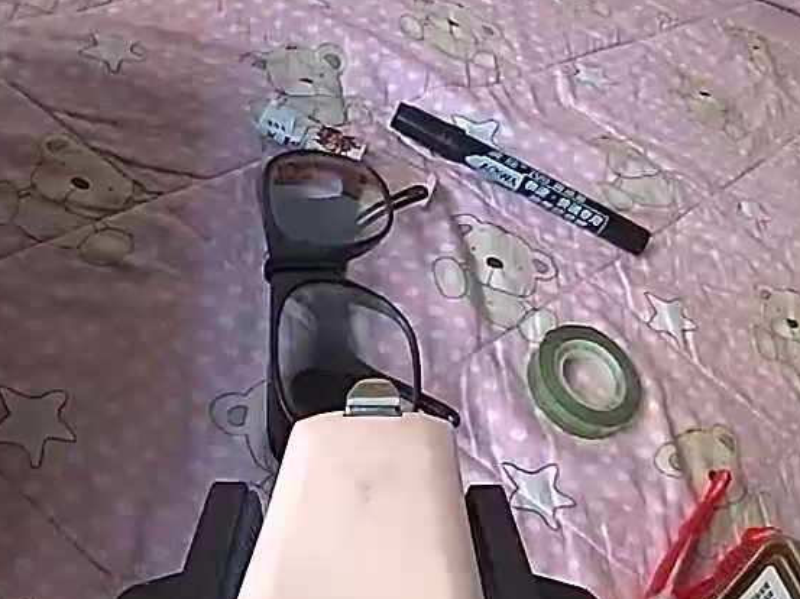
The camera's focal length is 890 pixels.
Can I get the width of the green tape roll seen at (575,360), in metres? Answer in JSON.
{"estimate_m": 0.048}

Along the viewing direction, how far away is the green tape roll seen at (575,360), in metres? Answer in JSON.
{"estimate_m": 0.353}

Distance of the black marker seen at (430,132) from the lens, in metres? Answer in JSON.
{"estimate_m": 0.401}

